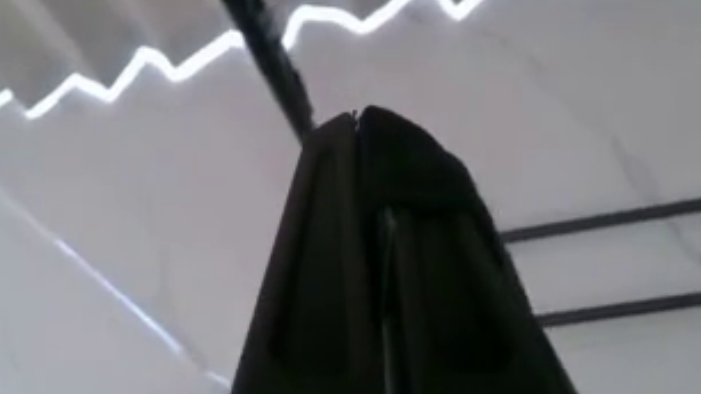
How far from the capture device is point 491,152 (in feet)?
4.167

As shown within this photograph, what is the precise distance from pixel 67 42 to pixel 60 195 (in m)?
0.305

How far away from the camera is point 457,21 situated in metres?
1.433

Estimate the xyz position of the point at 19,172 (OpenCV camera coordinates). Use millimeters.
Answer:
(-683, -49, 1493)

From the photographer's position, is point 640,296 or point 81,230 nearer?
point 640,296

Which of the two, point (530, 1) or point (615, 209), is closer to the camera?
point (615, 209)

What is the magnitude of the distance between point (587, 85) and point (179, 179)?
0.747 meters

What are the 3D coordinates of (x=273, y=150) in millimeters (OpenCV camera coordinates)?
(-144, -87, 1377)

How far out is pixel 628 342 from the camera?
1052 millimetres

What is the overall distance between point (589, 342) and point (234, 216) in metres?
0.615

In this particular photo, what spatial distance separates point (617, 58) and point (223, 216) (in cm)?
73.6

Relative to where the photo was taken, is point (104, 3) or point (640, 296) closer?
point (640, 296)

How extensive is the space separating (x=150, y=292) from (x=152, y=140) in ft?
1.090

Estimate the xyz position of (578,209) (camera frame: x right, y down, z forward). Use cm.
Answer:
(34.7, 1.8, 117.7)

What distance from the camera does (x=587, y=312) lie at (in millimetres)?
1083

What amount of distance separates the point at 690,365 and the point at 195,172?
86.3 centimetres

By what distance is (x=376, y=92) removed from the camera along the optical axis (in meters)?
1.372

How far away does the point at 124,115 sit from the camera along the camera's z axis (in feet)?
4.951

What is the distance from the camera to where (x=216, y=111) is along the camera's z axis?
145.7 cm

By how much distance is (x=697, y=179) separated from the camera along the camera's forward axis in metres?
1.158

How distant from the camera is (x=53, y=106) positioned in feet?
5.141
